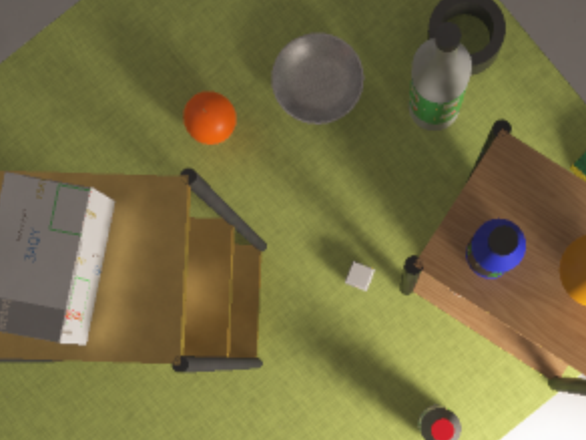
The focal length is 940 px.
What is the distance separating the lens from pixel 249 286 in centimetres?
136.9

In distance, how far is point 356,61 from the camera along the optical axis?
1.391 meters

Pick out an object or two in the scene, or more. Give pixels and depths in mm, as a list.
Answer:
- box [45, 260]: 805 mm
- bowl [318, 79]: 1416 mm

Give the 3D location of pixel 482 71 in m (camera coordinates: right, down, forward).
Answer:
(0.281, -0.219, 1.397)

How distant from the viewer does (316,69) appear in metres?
1.419

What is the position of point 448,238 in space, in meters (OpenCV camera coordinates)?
(0.174, 0.020, 1.044)

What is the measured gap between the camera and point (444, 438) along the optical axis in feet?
3.911

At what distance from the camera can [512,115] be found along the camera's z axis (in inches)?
54.51

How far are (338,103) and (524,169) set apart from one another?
0.422m

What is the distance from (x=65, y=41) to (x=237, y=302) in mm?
471

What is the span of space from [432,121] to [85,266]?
0.663 metres

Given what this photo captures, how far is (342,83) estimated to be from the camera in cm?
141.2

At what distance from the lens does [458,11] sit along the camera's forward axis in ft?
4.586

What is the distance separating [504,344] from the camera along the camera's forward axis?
1.326m
